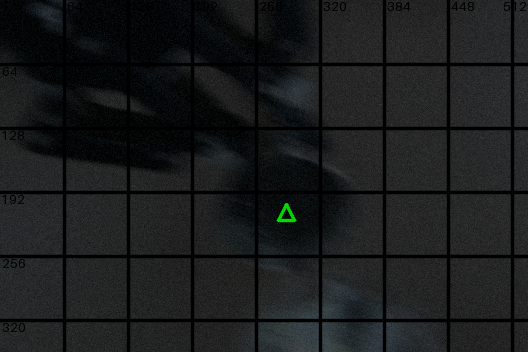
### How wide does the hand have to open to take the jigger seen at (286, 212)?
Something like 5 centimeters.

